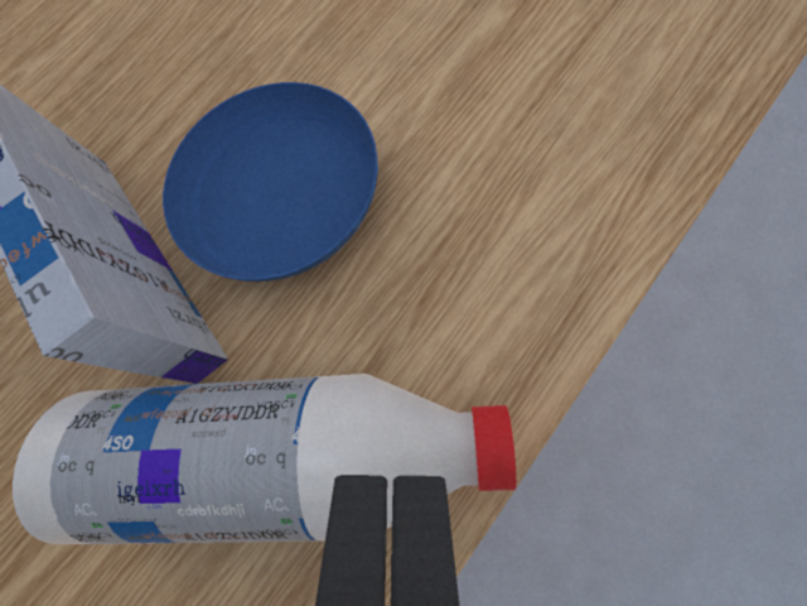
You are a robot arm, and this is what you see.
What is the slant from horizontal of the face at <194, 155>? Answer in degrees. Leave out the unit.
64
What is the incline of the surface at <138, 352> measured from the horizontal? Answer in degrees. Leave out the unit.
90
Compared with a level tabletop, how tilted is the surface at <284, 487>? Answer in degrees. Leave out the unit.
17
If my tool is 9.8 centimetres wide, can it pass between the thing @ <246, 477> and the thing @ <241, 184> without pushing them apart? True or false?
false
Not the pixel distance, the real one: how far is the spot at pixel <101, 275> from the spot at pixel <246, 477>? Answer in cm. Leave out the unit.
9.4
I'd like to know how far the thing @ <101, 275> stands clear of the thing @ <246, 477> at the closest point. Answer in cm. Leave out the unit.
0.4
